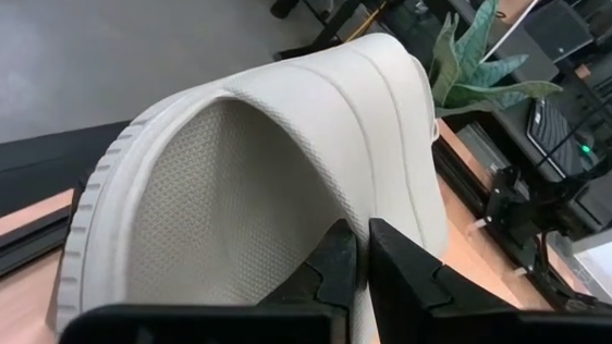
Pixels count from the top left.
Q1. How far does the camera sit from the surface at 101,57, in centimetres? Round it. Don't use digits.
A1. one hundred thirty-four centimetres

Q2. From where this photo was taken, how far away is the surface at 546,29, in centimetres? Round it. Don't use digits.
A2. one hundred ninety-seven centimetres

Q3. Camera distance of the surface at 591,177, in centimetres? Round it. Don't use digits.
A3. fifty centimetres

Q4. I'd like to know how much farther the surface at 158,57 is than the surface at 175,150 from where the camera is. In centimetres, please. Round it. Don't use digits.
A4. one hundred forty-one centimetres

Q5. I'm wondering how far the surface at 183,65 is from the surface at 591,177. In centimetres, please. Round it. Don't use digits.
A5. one hundred fifty-one centimetres

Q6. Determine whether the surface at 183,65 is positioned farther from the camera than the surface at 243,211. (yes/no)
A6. yes

